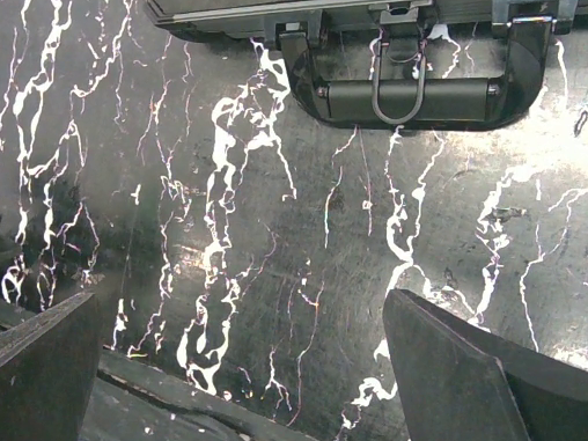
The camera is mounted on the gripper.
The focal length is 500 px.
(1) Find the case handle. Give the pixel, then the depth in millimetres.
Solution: (408, 89), 290 mm
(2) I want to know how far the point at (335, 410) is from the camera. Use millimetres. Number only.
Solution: 333
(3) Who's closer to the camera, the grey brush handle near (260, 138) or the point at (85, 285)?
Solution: no grey brush handle in this image
